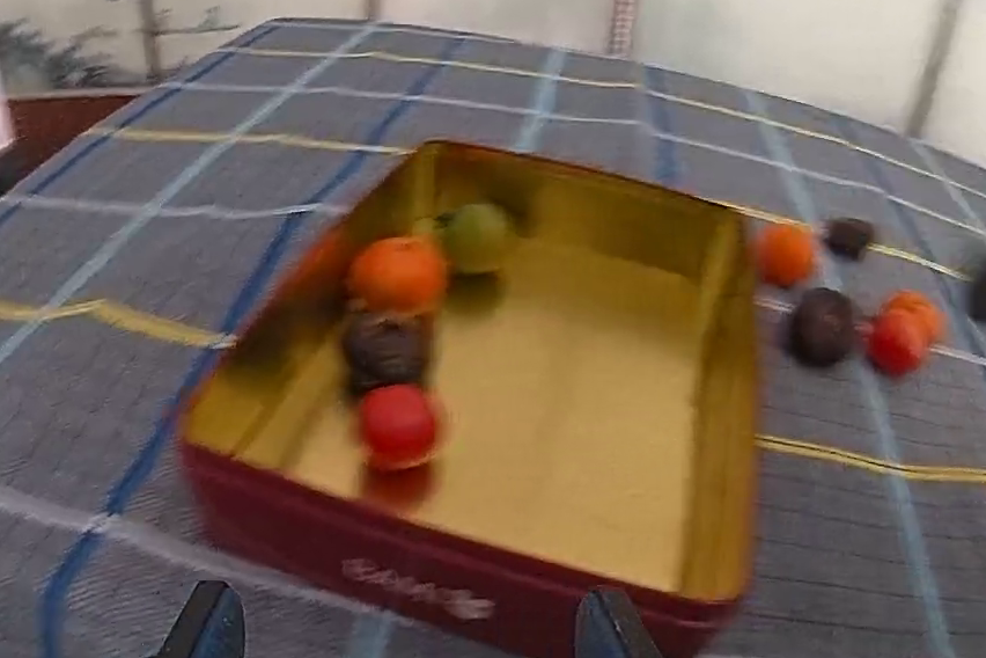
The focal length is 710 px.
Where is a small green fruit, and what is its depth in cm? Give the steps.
Location: (476, 234)
Edge pixels: (441, 238), (512, 238)
Size in pixels = 512 − 441 = 71 px
Real size ≈ 3.4 cm
Depth = focal length × real size / size in pixels = 710 × 3.4 / 71 = 34.0 cm
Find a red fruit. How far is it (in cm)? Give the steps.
Location: (399, 423)
Edge pixels: (391, 386), (408, 466)
Size in pixels = √((408 − 391)² + (466 − 386)²) = 82 px
Real size ≈ 2.9 cm
Depth = focal length × real size / size in pixels = 710 × 2.9 / 82 = 25.1 cm
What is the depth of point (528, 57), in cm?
64.1
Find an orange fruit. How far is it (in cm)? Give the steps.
Location: (399, 276)
Edge pixels: (347, 275), (447, 275)
Size in pixels = 447 − 347 = 100 px
Real size ≈ 4.4 cm
Depth = focal length × real size / size in pixels = 710 × 4.4 / 100 = 31.2 cm
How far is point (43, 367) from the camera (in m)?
0.30
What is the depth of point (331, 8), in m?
1.18
